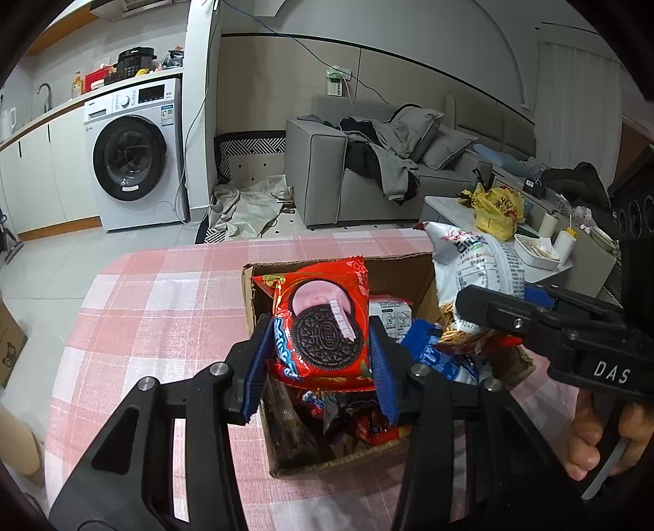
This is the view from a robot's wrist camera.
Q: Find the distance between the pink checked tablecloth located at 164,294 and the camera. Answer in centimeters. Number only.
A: 36.7
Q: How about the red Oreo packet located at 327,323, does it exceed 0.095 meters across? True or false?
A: False
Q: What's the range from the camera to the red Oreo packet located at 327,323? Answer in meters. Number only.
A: 0.111
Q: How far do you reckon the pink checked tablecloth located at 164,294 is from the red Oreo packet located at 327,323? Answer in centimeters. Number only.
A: 37.4
